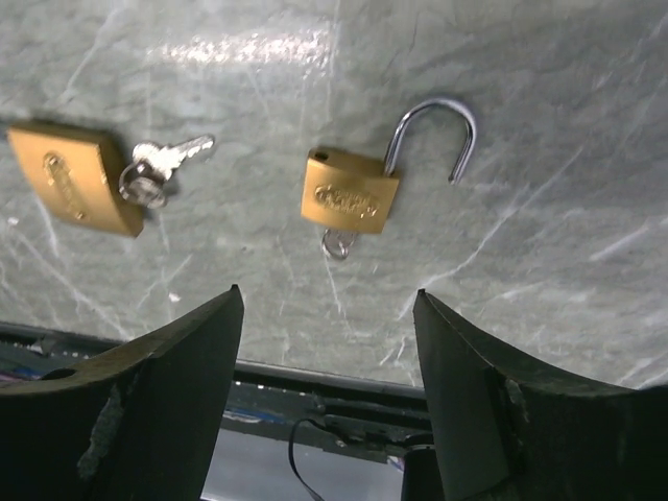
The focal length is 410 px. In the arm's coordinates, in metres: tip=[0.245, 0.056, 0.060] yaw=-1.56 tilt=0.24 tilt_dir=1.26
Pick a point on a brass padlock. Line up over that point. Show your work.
Brass padlock: pixel (73, 166)
Where the gripper would land: (350, 229)
Error right in the image ≈ -0.127 m
Error up in the image ≈ 0.015 m
Image right, in the arm's axes = (cos(yaw), sin(yaw)) = (cos(-1.56), sin(-1.56)) = (0.011, -1.000)
Image up, in the arm's axes = (-sin(yaw), cos(yaw)) = (1.000, 0.011)
Move = error right * image right + error up * image up = -0.127 * (0.011, -1.000) + 0.015 * (1.000, 0.011) = (0.014, 0.127) m
Target = tip + move = (0.245, 0.056) + (0.014, 0.127) = (0.259, 0.183) m
Length of the move = sqrt(0.014^2 + 0.127^2) = 0.128 m
Lined up already (within 0.02 m)? 0.128 >= 0.02, so no
